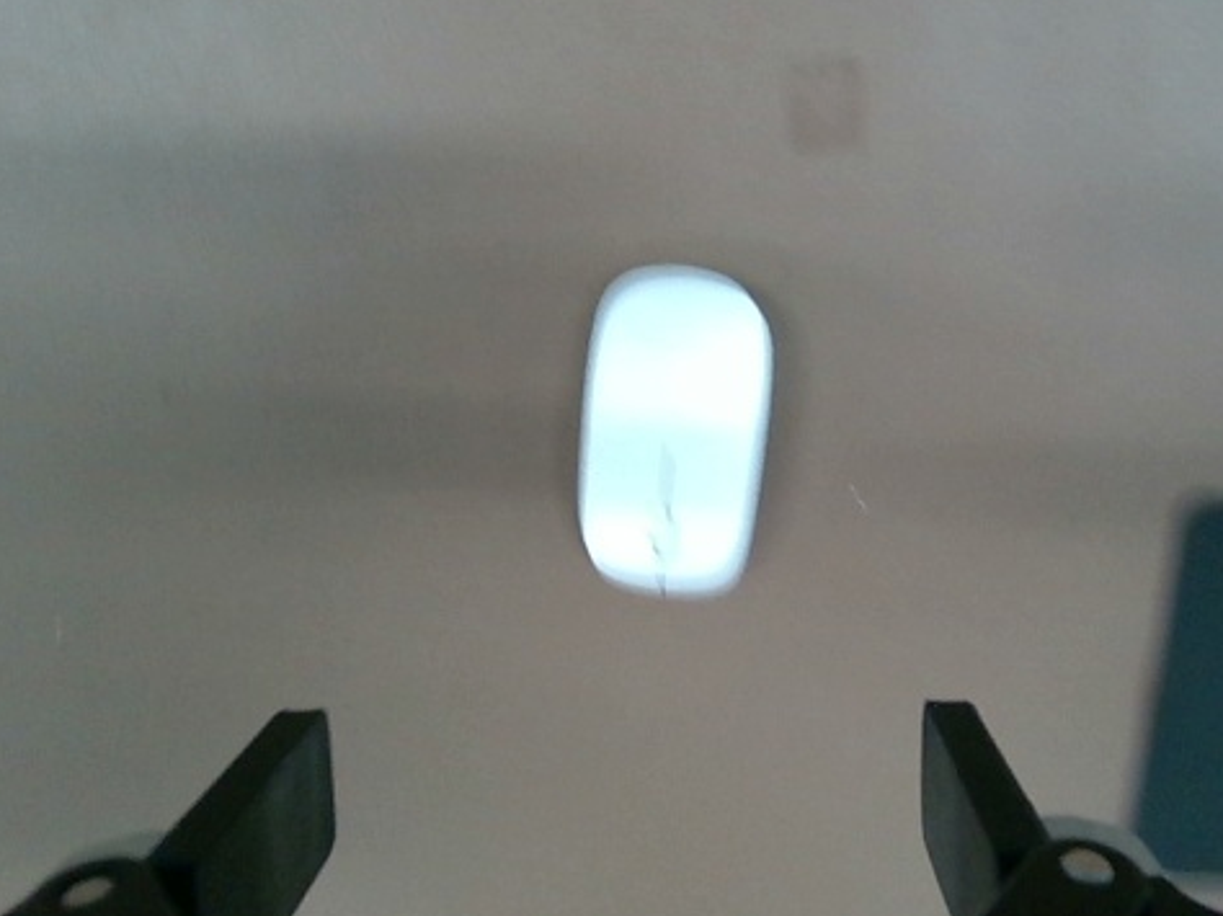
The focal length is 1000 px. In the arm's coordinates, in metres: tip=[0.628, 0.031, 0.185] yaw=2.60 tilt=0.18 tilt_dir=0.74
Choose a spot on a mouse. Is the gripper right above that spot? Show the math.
Mouse: pixel (674, 432)
Spot straight below the gripper: (690, 392)
Error right in the picture ≈ -0.007 m
Error up in the picture ≈ -0.014 m
Picture right, in the arm's axes = (cos(yaw), sin(yaw)) = (cos(2.60), sin(2.60)) = (-0.857, 0.516)
Picture up, in the arm's axes = (-sin(yaw), cos(yaw)) = (-0.516, -0.857)
Move = error right × picture right + error up × picture up = -0.007 × (-0.857, 0.516) + (-0.014) × (-0.516, -0.857) = (0.013, 0.008) m
Target = tip + move = (0.628, 0.031) + (0.013, 0.008) = (0.641, 0.039) m
Distance to move = √(0.013² + 0.008²) = 0.015 m
Lined up (within 0.02 m)? 0.015 < 0.02, so yes
